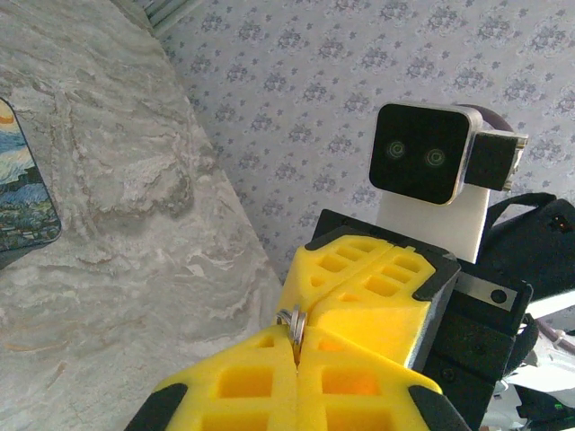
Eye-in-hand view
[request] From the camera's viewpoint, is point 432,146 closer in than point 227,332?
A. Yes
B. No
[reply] A
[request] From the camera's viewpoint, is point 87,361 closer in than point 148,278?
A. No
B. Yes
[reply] B
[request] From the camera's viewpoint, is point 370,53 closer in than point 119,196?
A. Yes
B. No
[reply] B
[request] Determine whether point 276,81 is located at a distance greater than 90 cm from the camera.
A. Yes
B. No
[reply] B
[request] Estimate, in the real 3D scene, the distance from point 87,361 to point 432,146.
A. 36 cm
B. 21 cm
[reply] A
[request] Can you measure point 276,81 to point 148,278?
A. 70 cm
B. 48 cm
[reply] B
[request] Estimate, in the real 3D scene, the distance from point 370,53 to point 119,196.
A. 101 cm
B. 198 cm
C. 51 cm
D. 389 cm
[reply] C
